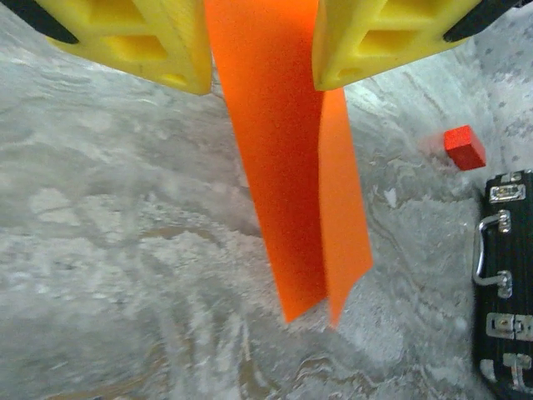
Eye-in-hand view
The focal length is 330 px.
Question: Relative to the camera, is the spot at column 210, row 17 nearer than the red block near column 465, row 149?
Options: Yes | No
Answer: Yes

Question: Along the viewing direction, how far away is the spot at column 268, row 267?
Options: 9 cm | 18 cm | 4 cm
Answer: 18 cm

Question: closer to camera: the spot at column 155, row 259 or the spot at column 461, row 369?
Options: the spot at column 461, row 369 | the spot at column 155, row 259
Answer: the spot at column 155, row 259

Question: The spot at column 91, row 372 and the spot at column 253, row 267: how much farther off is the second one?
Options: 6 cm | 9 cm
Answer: 6 cm

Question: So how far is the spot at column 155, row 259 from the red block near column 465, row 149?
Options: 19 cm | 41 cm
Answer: 41 cm

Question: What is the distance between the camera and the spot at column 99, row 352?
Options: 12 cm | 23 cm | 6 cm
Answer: 12 cm

